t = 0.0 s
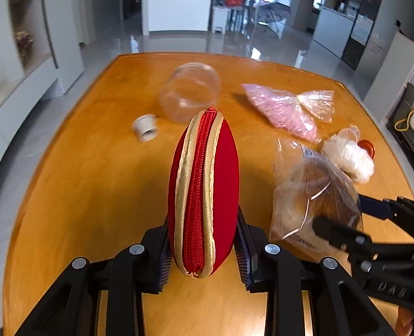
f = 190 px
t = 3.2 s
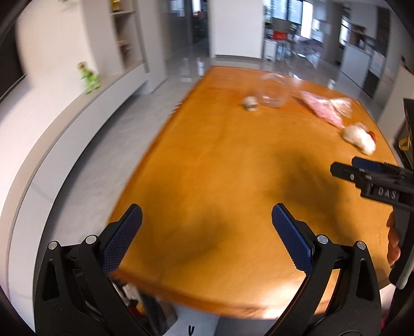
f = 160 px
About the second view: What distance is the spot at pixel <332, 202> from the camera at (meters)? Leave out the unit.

0.202

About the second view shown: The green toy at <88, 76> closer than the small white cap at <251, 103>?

nope

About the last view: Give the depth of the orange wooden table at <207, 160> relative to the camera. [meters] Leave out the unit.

0.265

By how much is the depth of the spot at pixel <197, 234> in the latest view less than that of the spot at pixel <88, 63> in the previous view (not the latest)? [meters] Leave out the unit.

1.250

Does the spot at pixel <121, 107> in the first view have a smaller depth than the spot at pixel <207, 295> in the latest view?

nope

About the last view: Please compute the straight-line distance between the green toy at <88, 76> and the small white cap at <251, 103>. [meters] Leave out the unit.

1.049

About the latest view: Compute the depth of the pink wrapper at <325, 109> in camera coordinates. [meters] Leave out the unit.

0.320

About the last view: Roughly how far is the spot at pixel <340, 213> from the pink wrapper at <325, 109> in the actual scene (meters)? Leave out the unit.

0.280

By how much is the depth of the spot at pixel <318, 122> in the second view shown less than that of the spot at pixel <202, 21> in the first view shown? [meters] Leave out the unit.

1.789

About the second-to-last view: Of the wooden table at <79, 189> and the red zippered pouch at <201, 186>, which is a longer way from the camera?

wooden table

